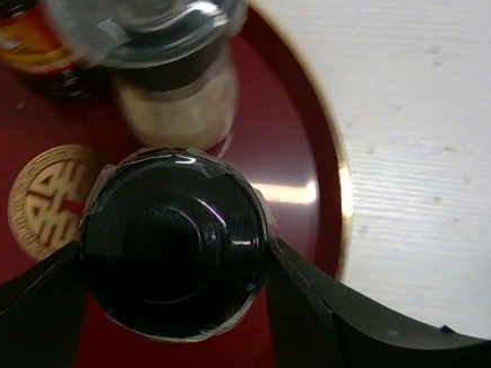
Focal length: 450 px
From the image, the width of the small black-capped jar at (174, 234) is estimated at 2.1 inches.
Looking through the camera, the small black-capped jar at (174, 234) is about 4.9 inches away.
